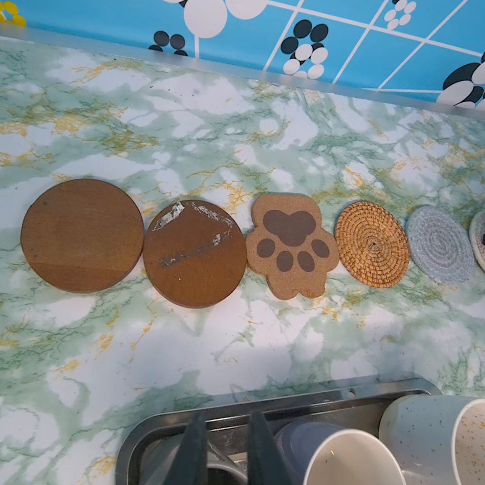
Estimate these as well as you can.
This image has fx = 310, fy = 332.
Q1. The plain brown disc at [83, 225], relative to the gripper: left side or right side?
a) left
b) right
A1. a

Q2. Along the approach direction, how far is the plain brown disc at [83, 225] past the fingertips?
a) 0.076 metres
b) 0.223 metres
c) 0.044 metres
d) 0.130 metres
A2. b

Q3. The paw-print coaster at [291, 248] is to the right of the end effector, true?
a) No
b) Yes
A3. b

Q4. Robot self-check: advance 0.14 metres in gripper direction; still short of the rattan coaster at [372, 242]?
a) Yes
b) No
A4. a

Q5. Is the rattan coaster at [372, 242] left or right of the gripper, and by how much?
a) right: 0.190 metres
b) left: 0.190 metres
A5. a

Q6. Tell me the gap between the fingertips and the rectangular silvery metal tray at [353, 407].
a) 0.290 metres
b) 0.463 metres
A6. a

Q7. Ignoring left-right and up-down, how far ahead of the fingers along the gripper's axis is the paw-print coaster at [291, 248]?
a) 0.148 metres
b) 0.083 metres
c) 0.263 metres
A7. c

